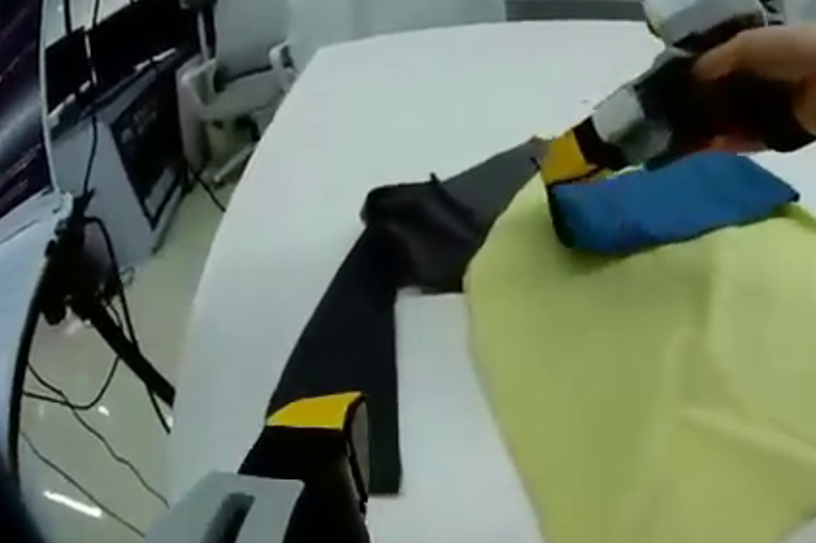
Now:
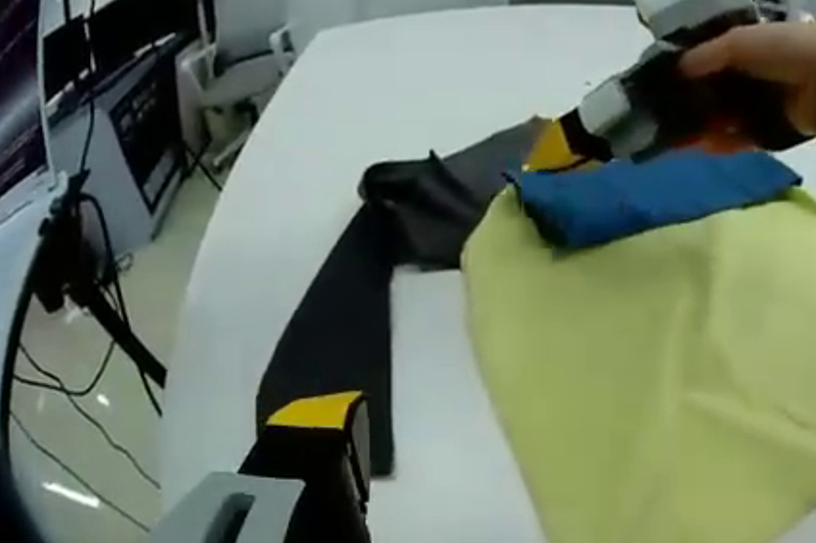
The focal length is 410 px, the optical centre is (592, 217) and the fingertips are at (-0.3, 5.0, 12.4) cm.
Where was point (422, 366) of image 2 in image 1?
[426, 387]
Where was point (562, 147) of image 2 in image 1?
[576, 157]
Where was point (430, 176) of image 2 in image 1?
[431, 198]
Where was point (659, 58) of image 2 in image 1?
[671, 64]
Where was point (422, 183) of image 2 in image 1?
[424, 206]
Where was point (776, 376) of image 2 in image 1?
[773, 389]
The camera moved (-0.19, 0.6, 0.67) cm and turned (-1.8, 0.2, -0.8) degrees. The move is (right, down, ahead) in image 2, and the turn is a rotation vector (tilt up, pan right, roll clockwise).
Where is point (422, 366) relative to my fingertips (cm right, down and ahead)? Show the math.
Same point in image 1: (426, 387)
Lens distortion: too large to triangulate
Estimated depth ≈ 21.7 cm
Right of the camera ≈ -10.1 cm
Down from the camera ≈ 8.9 cm
Offset = (right, down, depth) − fingertips = (-10.1, 8.9, 21.7) − (-0.3, 5.0, 12.4) = (-9.8, 3.9, 9.3) cm
Between the fingers? no
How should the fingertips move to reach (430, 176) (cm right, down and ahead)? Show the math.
Same point in image 1: (431, 198)
Lens distortion: small
Without the rotation = (431, 198) rotated by (1.8, -0.2, 0.8) degrees = (429, 183)
Disparity in y = 183 − 176 = 7 px, too small to triangulate
Estimated depth ≈ 33.8 cm
Right of the camera ≈ -14.2 cm
Down from the camera ≈ -3.6 cm
Offset = (right, down, depth) − fingertips = (-14.2, -3.6, 33.8) − (-0.3, 5.0, 12.4) = (-13.9, -8.6, 21.4) cm
Between the fingers? no
